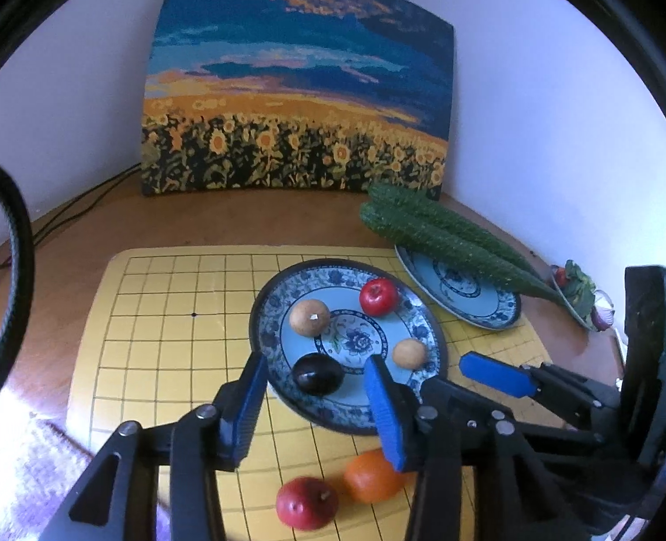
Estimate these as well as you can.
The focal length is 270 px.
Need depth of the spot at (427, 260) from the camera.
Roughly 298 mm from the viewpoint.
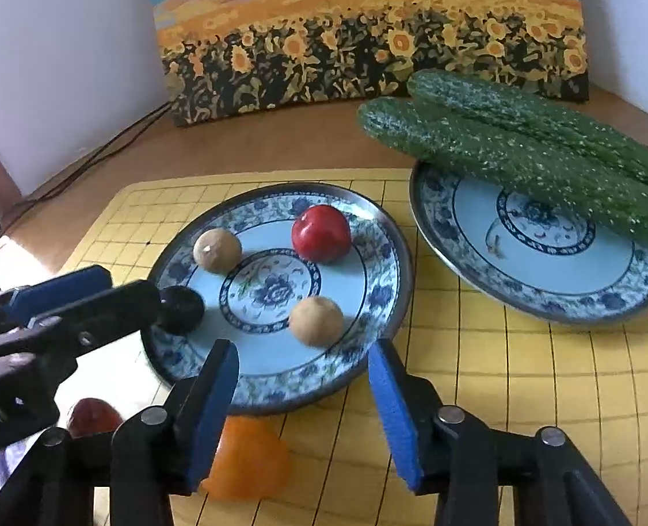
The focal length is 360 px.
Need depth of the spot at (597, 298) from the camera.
Roughly 138 mm from the viewpoint.
